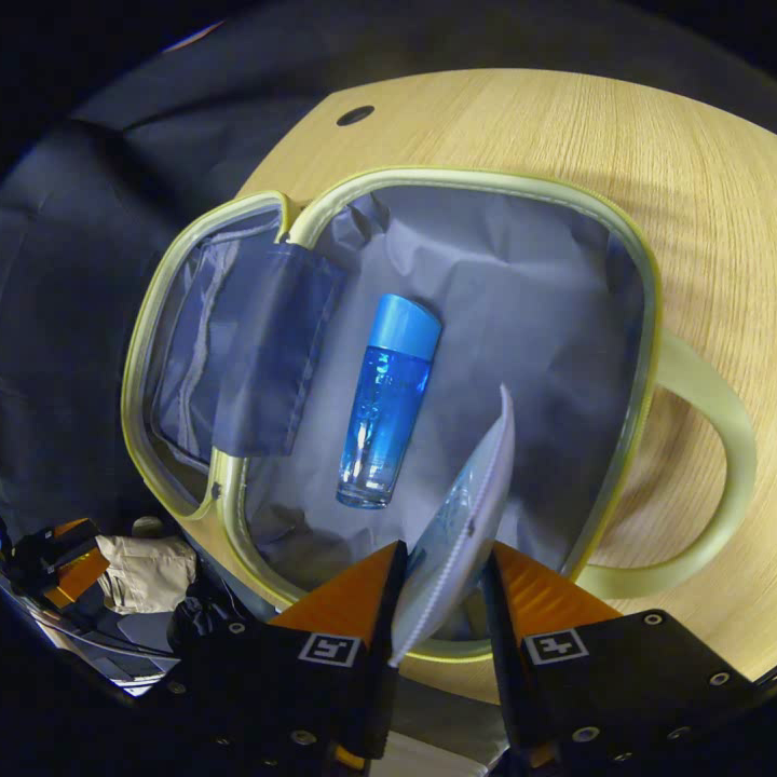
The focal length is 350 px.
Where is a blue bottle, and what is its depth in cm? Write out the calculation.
Location: (403, 341)
Edges: (355, 395), (417, 412)
Size in the image = √((417 - 355)² + (412 - 395)²) = 64 px
Physical size ≈ 4.0 cm
Depth = focal length × physical size / size in the image = 350 × 4.0 / 64 = 21.9 cm
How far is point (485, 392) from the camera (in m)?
0.213
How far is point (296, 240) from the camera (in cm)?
19.9
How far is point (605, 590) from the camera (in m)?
0.138
